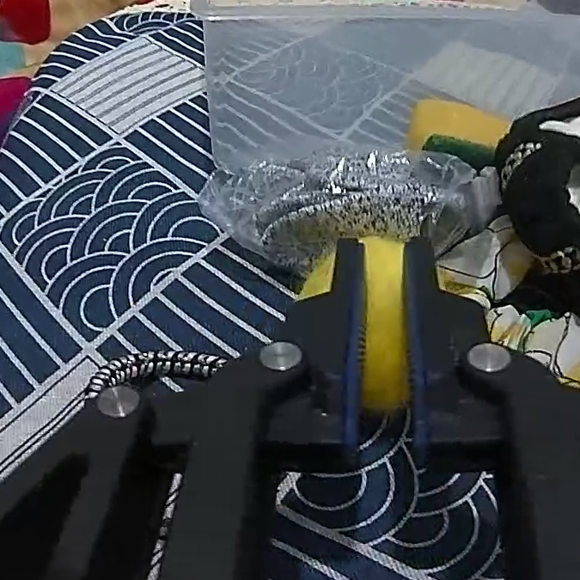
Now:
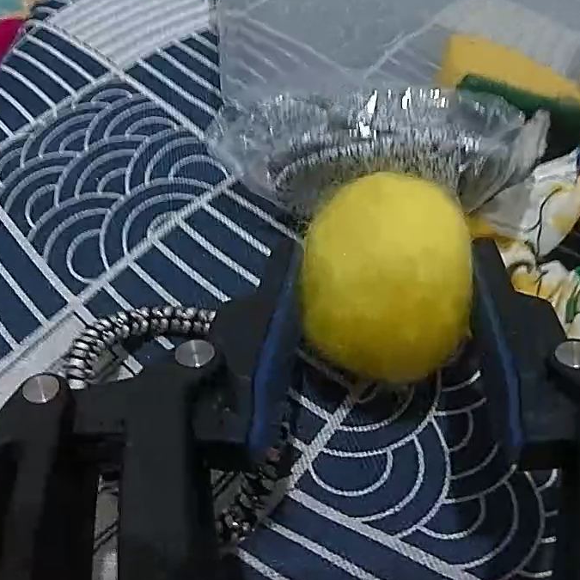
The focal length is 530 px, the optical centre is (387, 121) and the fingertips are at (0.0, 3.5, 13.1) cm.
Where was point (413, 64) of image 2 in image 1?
[390, 121]
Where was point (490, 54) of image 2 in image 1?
[455, 114]
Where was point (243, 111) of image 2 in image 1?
[232, 174]
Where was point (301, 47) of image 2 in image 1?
[285, 110]
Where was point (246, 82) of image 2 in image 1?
[235, 146]
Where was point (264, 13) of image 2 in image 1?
[251, 77]
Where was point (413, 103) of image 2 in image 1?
[378, 163]
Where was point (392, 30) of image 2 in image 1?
[372, 89]
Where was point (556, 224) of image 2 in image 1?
[509, 272]
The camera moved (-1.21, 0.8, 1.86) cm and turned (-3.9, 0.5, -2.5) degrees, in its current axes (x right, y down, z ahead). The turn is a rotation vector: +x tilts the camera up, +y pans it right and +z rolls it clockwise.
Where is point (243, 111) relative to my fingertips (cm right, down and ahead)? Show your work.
Match in image 1: (232, 174)
Lens distortion: too large to triangulate
Depth ≈ 15.6 cm
Right of the camera ≈ -4.4 cm
Down from the camera ≈ -0.3 cm
Offset = (right, down, depth) − fingertips = (-4.4, -0.3, 15.6) − (0.0, 3.5, 13.1) = (-4.4, -3.8, 2.5) cm
Is that point where the fingertips would close? no
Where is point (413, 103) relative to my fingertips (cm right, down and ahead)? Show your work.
Match in image 1: (378, 163)
Lens distortion: small
With the camera's turn undone = (378, 163) rotated by (3.9, -0.5, 2.5) degrees = (372, 126)
Parallax in x = 372 − 413 = -41 px
Pixels from centre = 372 − 387 = -15 px
Depth = (focal length × move right − pixels from centre × move ahead) / parallax = (530 × (-1.21) − (-15) × 1.86) / (-41) = (-641.3 − (-27.9)) / (-41) = -613.4 / (-41) = 15.0 cm
Right of the camera = (x − centre x) × depth / focal length = (413 − 387) × 15.0 / 530 = 0.7 cm
Down from the camera = (y − centre y) × depth / focal length = (103 − 121) × 15.0 / 530 = -0.5 cm
Offset = (right, down, depth) − fingertips = (0.7, -0.5, 15.0) − (0.0, 3.5, 13.1) = (0.7, -4.0, 1.9) cm
Is that point where the fingertips would close? no
